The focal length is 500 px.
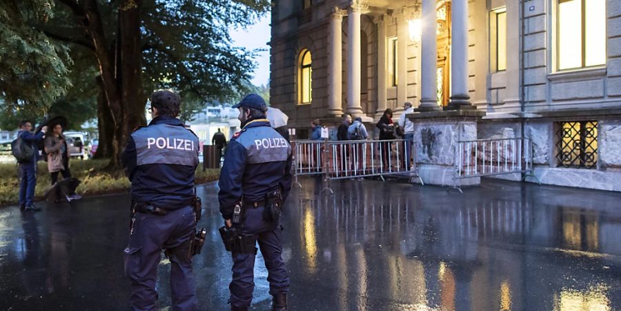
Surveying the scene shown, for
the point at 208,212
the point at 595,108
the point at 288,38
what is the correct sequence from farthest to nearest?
the point at 288,38, the point at 595,108, the point at 208,212

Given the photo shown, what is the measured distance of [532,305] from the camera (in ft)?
13.8

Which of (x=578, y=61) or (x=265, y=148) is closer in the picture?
(x=265, y=148)

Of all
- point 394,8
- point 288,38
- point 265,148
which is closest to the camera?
point 265,148

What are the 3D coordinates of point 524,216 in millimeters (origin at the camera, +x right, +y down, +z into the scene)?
(3508, 1003, 8133)

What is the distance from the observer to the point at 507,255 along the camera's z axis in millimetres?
5848

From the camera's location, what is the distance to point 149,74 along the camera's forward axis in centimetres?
2231

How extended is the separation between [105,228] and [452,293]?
5.72 metres

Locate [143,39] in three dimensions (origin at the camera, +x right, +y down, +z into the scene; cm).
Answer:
(-696, -485, 2067)

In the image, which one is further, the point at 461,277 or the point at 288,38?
the point at 288,38

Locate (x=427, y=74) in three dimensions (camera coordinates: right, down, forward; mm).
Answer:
(3088, -2141, 13070)

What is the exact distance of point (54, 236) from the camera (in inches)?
288

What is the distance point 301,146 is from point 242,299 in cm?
963

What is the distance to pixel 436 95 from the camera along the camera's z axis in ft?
42.8

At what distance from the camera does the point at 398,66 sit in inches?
680

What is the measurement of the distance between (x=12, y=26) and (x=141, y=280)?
3.34m

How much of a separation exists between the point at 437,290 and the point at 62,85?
474 cm

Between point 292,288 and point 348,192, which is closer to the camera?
point 292,288

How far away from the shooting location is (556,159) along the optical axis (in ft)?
39.8

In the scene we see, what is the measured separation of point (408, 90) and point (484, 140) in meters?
6.02

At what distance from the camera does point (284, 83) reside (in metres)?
23.5

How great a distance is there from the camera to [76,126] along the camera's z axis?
4819 cm

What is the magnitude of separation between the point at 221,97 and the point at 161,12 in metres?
5.63
